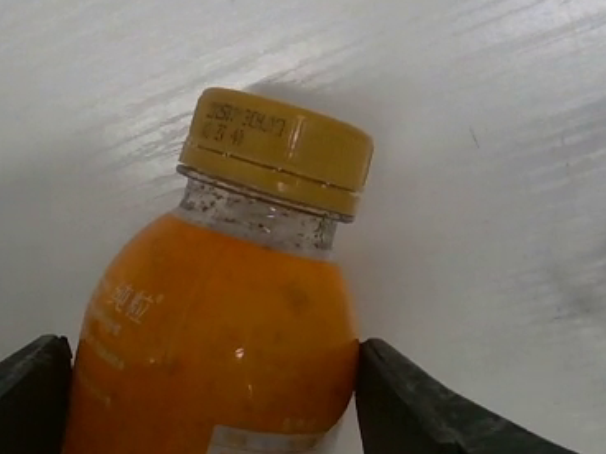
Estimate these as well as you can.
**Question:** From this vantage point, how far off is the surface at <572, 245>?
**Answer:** 0.158 m

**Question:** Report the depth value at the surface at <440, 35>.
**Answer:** 0.152 m

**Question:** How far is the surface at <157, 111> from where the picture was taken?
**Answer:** 0.163 m

